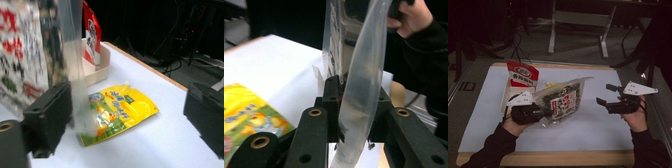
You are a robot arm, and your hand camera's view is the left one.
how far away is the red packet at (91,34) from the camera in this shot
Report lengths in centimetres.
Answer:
43 centimetres
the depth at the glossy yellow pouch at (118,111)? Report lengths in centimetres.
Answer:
37 centimetres
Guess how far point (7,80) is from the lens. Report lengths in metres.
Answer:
0.20 metres
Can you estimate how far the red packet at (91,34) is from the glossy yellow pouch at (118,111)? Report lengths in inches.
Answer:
9 inches
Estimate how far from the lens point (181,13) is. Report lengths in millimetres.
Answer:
1350 millimetres
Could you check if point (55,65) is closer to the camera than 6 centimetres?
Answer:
nope
